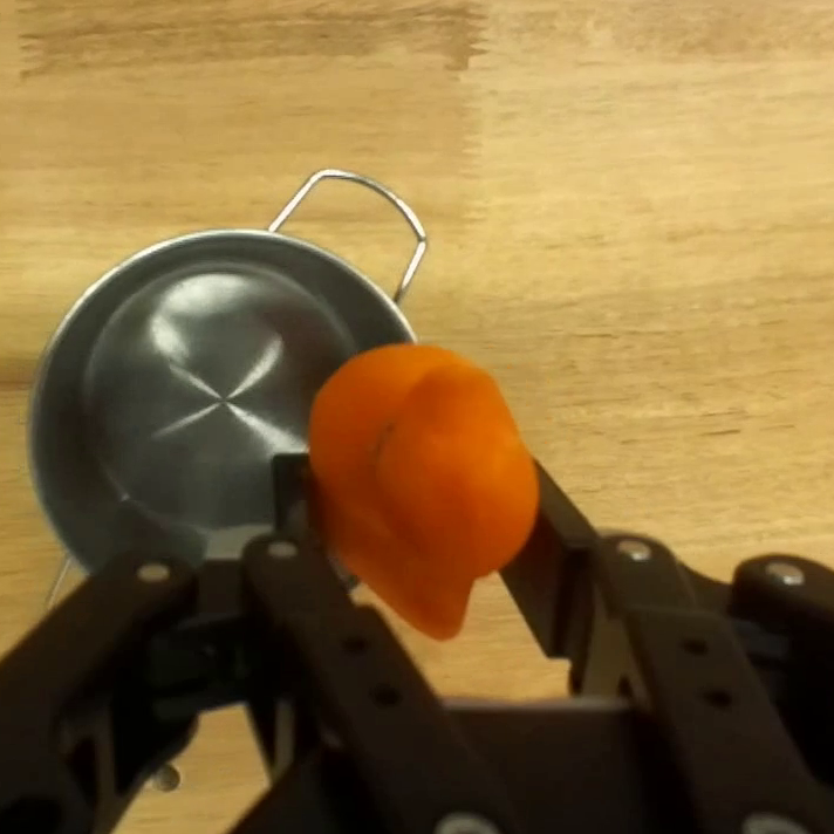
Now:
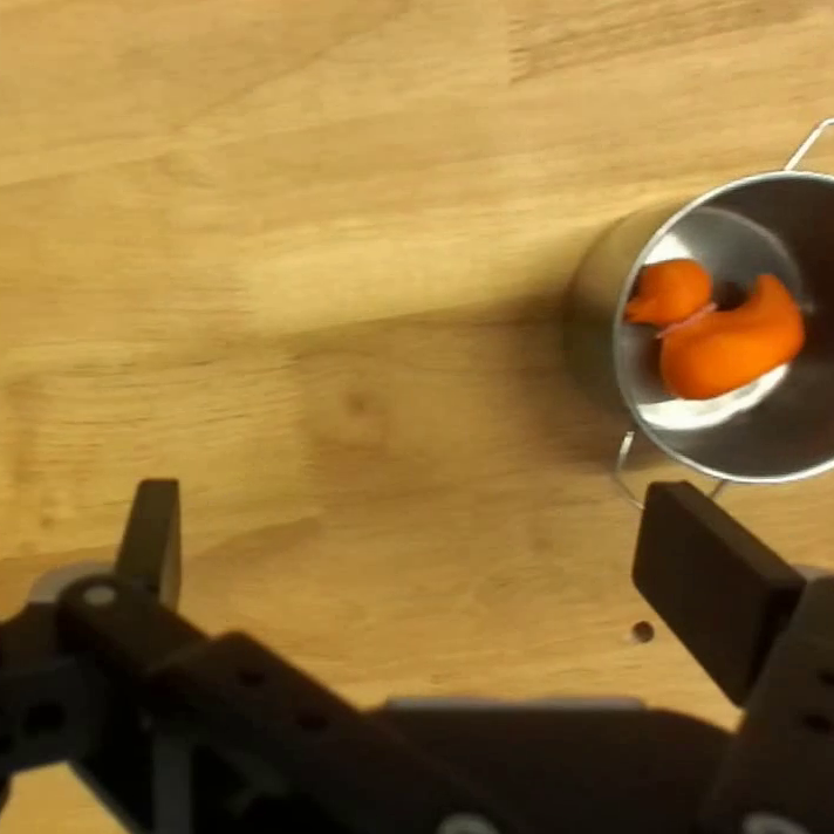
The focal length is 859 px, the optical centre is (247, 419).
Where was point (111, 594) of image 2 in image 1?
on the gripper
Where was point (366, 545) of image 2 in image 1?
out of view
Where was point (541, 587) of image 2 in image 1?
hidden
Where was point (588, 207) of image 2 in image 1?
[113, 249]
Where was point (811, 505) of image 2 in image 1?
hidden
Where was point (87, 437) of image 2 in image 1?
out of view
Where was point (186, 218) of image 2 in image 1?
out of view
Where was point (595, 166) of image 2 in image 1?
[123, 199]
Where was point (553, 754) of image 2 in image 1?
on the gripper
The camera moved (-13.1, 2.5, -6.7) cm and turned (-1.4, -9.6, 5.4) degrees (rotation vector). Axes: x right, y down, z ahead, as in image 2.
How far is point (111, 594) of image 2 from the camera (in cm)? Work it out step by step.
In image 1: it moves with the camera, so can't triangulate
Depth ≈ 11.4 cm
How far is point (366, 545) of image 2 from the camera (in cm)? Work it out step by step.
In image 1: out of view, so can't triangulate
Depth ≈ 36.1 cm
